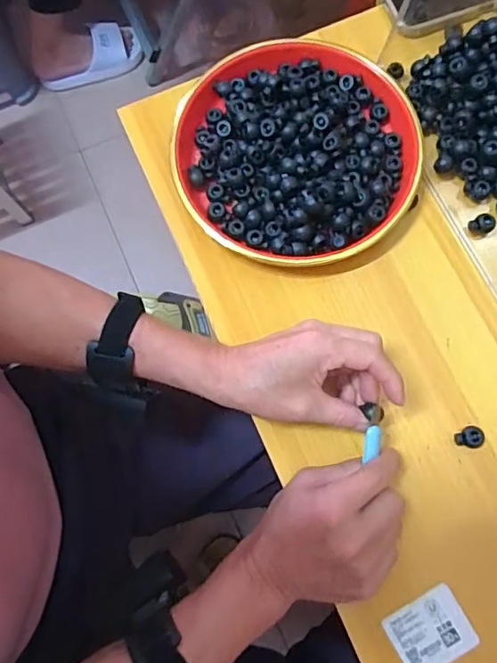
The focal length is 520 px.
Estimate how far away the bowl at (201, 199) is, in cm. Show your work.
Opposite edges: (169, 152), (422, 152)
Actual size ≈ 23.5 cm
Apparent size = 422 - 169 = 253 px
Distance = focal length × actual size / apparent size = 520 × 23.5 / 253 = 48.3 cm
